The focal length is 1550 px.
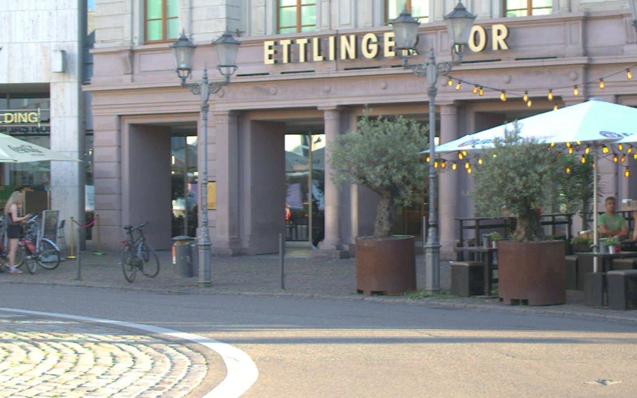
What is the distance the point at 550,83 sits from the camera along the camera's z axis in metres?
31.0

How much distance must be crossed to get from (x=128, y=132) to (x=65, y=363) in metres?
24.6

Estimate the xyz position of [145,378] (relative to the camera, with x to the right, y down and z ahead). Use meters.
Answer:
(-1.35, 1.40, 12.08)

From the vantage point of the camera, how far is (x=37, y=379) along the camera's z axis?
11.9 m

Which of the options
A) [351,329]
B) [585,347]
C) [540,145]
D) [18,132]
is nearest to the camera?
[585,347]

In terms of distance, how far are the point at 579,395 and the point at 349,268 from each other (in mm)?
19270

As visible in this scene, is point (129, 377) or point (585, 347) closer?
point (129, 377)

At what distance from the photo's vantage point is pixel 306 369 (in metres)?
13.0

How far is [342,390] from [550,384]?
5.40 feet

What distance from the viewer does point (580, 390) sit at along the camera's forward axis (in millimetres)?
11783

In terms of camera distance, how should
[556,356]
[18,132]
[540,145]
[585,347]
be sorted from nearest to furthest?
[556,356]
[585,347]
[540,145]
[18,132]

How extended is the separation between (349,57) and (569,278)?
12.7m

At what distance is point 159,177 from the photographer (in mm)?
37991

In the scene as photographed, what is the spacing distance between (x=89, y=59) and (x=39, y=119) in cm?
200

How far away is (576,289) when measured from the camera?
22.1 m

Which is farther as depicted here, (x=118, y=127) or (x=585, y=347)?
(x=118, y=127)

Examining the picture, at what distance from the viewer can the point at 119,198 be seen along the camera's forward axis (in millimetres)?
37614

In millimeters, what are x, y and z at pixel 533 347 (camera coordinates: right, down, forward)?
(2069, 1422, 15034)

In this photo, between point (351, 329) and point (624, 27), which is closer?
point (351, 329)

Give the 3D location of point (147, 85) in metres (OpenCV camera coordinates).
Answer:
(-4.05, -2.68, 36.88)

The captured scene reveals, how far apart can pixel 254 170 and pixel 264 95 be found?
1.85 meters

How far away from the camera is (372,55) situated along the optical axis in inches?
1317

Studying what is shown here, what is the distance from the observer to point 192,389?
11.5m
